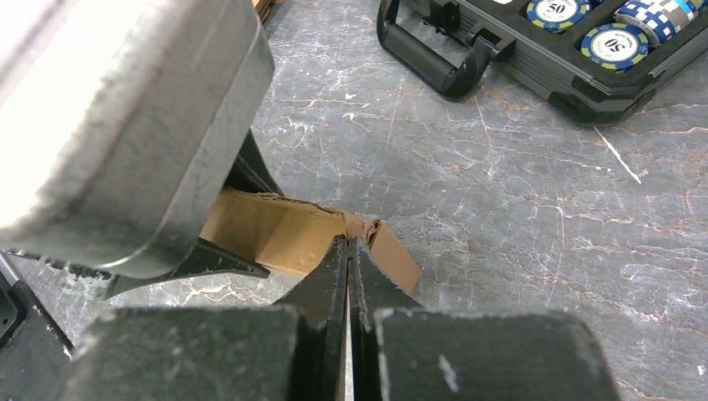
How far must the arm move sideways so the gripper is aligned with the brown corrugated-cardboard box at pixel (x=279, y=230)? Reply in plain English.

Measured left/right from the fingertips, the brown corrugated-cardboard box at pixel (x=279, y=230) sits 33 mm left.

